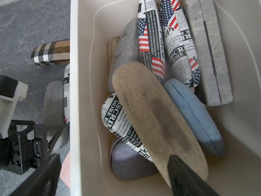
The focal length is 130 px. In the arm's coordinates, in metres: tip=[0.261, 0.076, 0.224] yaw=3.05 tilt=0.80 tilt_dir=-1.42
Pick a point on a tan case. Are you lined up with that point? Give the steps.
Tan case: at (155, 118)
Where the gripper would land if lowered vertically: (132, 146)
Gap right in the picture ≈ 0.030 m
Gap up in the picture ≈ 0.032 m
Picture right, in the arm's axes = (cos(yaw), sin(yaw)) = (cos(3.05), sin(3.05)) = (-0.996, 0.091)
Picture up, in the arm's axes = (-sin(yaw), cos(yaw)) = (-0.091, -0.996)
Move = gap right × picture right + gap up × picture up = 0.030 × (-0.996, 0.091) + 0.032 × (-0.091, -0.996) = (-0.033, -0.029) m
Goal = tip + move = (0.261, 0.076) + (-0.033, -0.029) = (0.228, 0.047) m
Distance to move = √((-0.033)² + (-0.029)²) = 0.044 m
Lined up (within 0.02 m)? 0.044 ≥ 0.02, so no
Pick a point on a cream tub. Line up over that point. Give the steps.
Cream tub: at (253, 130)
Where the gripper would land if lowered vertically: (132, 146)
Gap right in the picture ≈ 0.148 m
Gap up in the picture ≈ 0.021 m
Picture right, in the arm's axes = (cos(yaw), sin(yaw)) = (cos(3.05), sin(3.05)) = (-0.996, 0.091)
Picture up, in the arm's axes = (-sin(yaw), cos(yaw)) = (-0.091, -0.996)
Move = gap right × picture right + gap up × picture up = 0.148 × (-0.996, 0.091) + 0.021 × (-0.091, -0.996) = (-0.149, -0.007) m
Goal = tip + move = (0.261, 0.076) + (-0.149, -0.007) = (0.112, 0.069) m
Distance to move = √((-0.149)² + (-0.007)²) = 0.149 m
Lined up before moving (within 0.02 m)? 0.149 ≥ 0.02, so no
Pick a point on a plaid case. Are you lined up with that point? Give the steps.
Plaid case: at (51, 51)
Where the gripper would land if lowered vertically: (132, 146)
Gap right in the picture ≈ -0.231 m
Gap up in the picture ≈ 0.214 m
Picture right, in the arm's axes = (cos(yaw), sin(yaw)) = (cos(3.05), sin(3.05)) = (-0.996, 0.091)
Picture up, in the arm's axes = (-sin(yaw), cos(yaw)) = (-0.091, -0.996)
Move = gap right × picture right + gap up × picture up = -0.231 × (-0.996, 0.091) + 0.214 × (-0.091, -0.996) = (0.211, -0.234) m
Goal = tip + move = (0.261, 0.076) + (0.211, -0.234) = (0.472, -0.158) m
Distance to move = √(0.211² + (-0.234)²) = 0.315 m
Lined up (within 0.02 m)? 0.315 ≥ 0.02, so no
